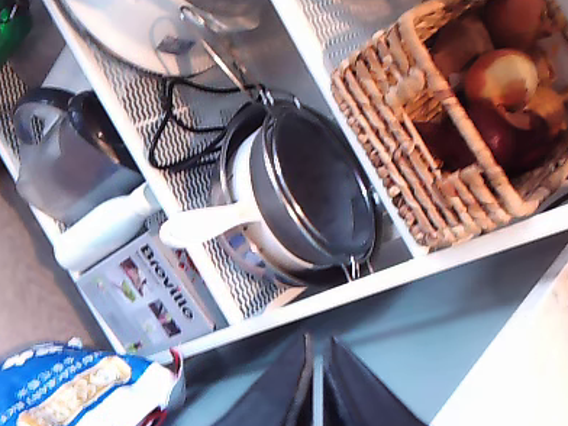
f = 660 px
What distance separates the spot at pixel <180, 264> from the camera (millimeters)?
The camera is 924 millimeters from the spot at pixel <180, 264>.
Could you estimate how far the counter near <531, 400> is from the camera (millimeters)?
Depth: 483 millimeters.
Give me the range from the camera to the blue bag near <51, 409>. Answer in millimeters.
The camera is 932 millimeters from the blue bag near <51, 409>.
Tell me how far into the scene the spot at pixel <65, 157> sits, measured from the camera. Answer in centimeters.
The spot at pixel <65, 157> sits about 96.5 centimeters away.
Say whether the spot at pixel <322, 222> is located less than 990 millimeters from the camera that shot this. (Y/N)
Y
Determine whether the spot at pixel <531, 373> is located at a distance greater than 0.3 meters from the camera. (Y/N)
Y
